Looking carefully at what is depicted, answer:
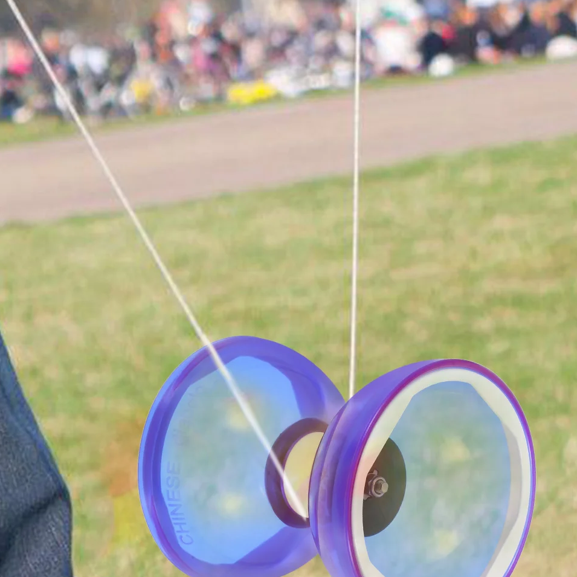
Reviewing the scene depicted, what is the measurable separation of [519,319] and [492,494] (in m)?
3.80

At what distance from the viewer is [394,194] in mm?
9240

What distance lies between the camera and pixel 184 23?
115ft

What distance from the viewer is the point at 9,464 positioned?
1.72 m

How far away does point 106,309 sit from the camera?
7030 mm

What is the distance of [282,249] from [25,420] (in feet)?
20.2

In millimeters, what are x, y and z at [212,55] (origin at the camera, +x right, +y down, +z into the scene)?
(-1121, -3450, 27855)

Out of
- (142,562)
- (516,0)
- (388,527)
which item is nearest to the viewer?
(388,527)

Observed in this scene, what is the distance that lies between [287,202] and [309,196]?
192 mm

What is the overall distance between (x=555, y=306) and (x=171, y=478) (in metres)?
3.91

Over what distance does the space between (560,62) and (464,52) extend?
3604 millimetres

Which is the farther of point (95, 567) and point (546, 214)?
point (546, 214)

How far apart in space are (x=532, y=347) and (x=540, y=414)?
0.77 meters

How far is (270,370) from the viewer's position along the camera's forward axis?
7.64 ft

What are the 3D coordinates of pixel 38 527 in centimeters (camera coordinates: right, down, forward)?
(-23, 22, 175)

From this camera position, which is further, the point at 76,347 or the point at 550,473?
the point at 76,347

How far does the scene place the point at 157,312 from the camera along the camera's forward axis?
22.4 feet

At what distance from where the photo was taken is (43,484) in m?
1.75

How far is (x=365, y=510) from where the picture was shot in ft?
6.55

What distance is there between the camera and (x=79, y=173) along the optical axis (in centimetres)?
1419

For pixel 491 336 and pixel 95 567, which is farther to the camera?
pixel 491 336

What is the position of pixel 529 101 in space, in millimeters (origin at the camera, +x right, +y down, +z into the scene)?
(1922, -1489, 15006)

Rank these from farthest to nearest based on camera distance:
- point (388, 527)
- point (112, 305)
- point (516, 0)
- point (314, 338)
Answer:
point (516, 0), point (112, 305), point (314, 338), point (388, 527)
